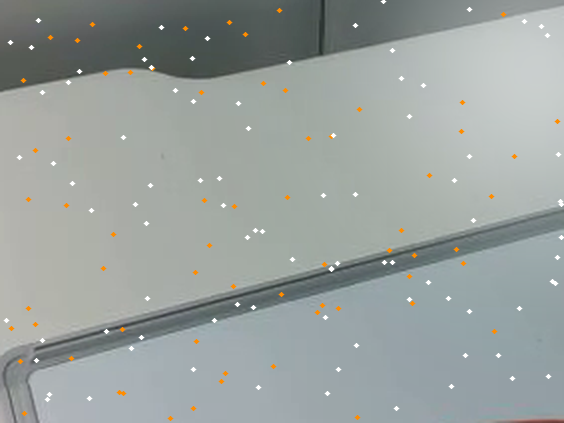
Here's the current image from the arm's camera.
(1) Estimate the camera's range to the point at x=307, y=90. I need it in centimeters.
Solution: 79.0
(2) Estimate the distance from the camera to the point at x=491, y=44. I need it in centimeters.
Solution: 82.8
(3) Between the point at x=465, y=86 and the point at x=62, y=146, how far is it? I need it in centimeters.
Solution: 26.0
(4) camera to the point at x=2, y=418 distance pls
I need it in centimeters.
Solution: 59.6
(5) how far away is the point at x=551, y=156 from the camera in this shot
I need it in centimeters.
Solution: 74.0
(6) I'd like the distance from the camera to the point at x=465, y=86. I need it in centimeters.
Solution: 79.4
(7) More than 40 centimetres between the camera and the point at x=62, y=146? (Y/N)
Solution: Y.
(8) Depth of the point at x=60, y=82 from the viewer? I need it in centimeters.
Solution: 79.8
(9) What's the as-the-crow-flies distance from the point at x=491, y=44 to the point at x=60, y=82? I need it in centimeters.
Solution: 28.8
